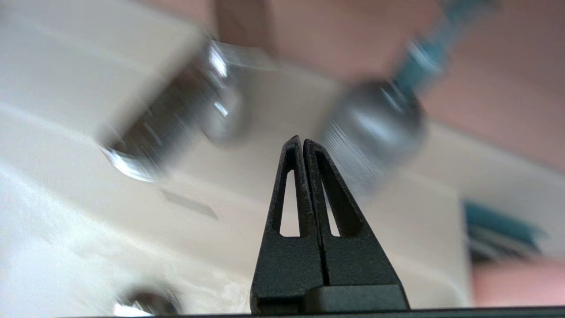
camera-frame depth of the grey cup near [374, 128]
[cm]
roughly 20.0 cm
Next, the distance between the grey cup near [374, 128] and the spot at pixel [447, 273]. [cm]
roughly 19.1 cm
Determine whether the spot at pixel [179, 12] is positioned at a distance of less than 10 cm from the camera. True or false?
false
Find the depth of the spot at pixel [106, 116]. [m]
roughly 0.306 m
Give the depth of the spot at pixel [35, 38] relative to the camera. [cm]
roughly 34.3 cm
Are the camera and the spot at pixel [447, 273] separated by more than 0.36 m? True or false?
false
